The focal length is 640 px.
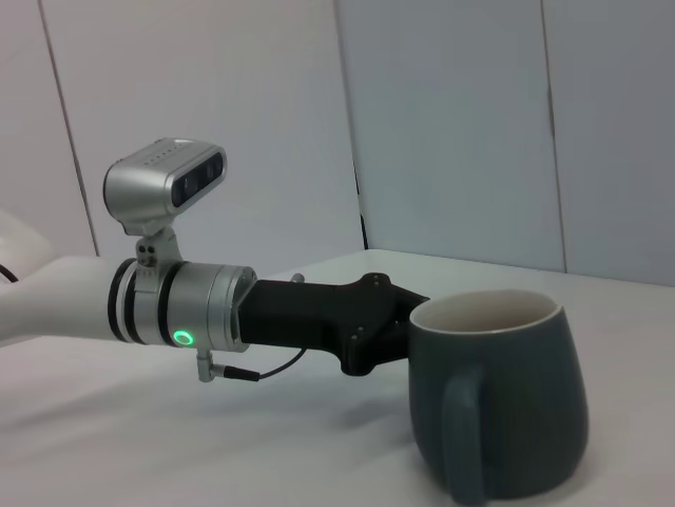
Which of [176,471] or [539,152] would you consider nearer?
[176,471]

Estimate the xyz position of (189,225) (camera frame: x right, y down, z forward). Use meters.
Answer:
(-0.212, -0.040, 0.873)

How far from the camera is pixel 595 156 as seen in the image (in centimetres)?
65.1

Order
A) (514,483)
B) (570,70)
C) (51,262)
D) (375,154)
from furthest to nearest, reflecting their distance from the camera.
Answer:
(375,154) > (570,70) > (51,262) > (514,483)

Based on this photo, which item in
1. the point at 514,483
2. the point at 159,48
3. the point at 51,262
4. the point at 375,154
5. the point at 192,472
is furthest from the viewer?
the point at 375,154

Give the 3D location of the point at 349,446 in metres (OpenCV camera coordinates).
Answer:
(0.003, 0.118, 0.396)

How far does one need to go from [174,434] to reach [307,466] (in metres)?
0.121

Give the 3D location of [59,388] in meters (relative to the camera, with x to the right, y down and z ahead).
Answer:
(-0.260, 0.121, 0.588)

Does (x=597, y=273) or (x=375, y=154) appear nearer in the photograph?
(x=597, y=273)

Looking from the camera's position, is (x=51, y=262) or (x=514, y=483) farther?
(x=51, y=262)

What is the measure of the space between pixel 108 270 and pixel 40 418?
0.568 ft

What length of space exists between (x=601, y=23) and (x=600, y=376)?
0.351 meters

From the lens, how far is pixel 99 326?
42.5 centimetres

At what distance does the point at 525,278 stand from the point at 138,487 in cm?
48.6

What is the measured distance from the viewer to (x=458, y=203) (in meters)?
0.837

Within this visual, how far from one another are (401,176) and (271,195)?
7.55 inches

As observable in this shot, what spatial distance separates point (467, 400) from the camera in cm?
29.2

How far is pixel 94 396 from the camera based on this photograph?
0.552 meters

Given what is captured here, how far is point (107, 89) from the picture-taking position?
0.796m

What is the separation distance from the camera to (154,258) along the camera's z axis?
1.360 ft

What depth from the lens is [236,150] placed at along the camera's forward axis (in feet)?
2.952

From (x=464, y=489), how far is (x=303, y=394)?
209 millimetres

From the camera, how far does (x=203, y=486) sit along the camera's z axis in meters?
0.375
